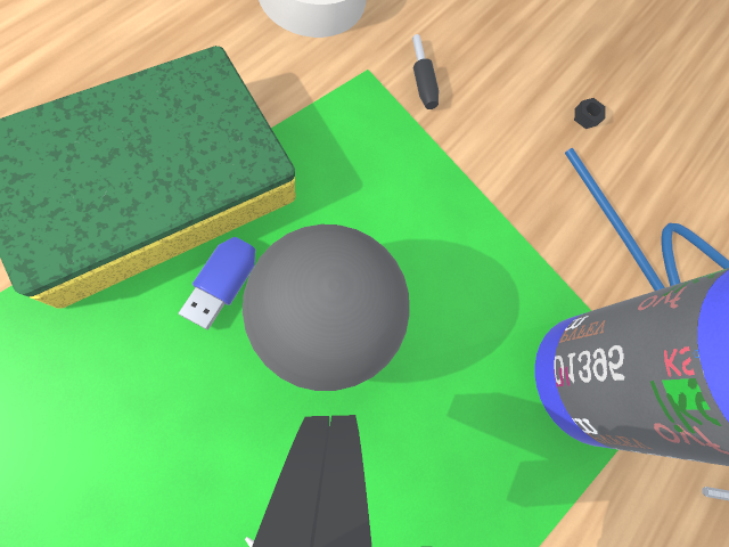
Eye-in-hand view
> Is the gap between the camera and pixel (567, 201) smaller than 4 in? (Y/N)
N
> distance camera the plug near (219, 282)
Measure in inches. Number only.
6.5
> Give me the depth of the ball near (326, 308). Measure in inches. Number only.
4.8
> The sponge near (133, 176) — depth? Measure in inches. Number only.
6.1
> What is the distance between the camera and pixel (156, 84)? Measure in inches. Number only.
6.6
